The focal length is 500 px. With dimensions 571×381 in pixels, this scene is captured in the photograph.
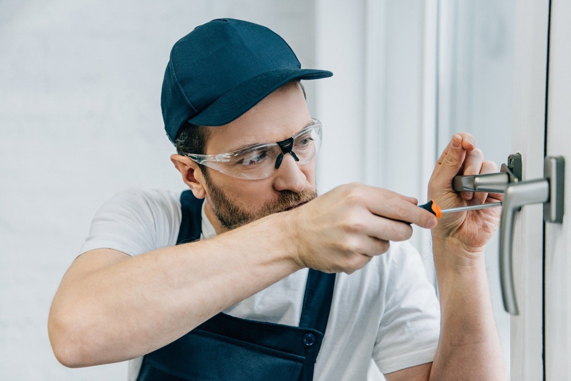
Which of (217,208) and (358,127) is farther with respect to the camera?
(358,127)

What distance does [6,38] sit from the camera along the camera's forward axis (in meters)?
1.98

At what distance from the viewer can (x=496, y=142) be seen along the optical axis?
1.12 m

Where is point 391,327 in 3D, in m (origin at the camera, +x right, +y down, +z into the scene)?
(0.26, 0.33, 1.22)

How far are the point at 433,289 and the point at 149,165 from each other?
1290 mm

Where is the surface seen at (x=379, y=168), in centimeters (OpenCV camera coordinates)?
(36, -9, 190)

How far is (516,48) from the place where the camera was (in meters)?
0.65

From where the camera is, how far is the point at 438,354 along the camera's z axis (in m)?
1.06

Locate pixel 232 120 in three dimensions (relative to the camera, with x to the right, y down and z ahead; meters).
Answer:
(-0.11, -0.15, 1.05)

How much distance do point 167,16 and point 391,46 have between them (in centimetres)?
91

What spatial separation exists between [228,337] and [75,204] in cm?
118

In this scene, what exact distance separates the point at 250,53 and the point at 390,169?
87 cm

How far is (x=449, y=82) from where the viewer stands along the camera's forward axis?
1426 millimetres

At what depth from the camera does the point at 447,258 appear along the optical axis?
0.98 m

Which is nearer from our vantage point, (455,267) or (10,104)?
(455,267)

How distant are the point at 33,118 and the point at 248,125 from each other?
1344 millimetres

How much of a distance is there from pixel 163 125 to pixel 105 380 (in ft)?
3.64

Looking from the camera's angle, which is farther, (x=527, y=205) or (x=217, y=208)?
(x=217, y=208)

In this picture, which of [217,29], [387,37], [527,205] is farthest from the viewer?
[387,37]

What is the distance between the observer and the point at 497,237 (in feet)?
3.65

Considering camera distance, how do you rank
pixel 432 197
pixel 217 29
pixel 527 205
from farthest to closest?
1. pixel 217 29
2. pixel 432 197
3. pixel 527 205

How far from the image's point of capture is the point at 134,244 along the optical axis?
1147 millimetres

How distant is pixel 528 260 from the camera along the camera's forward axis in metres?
0.61
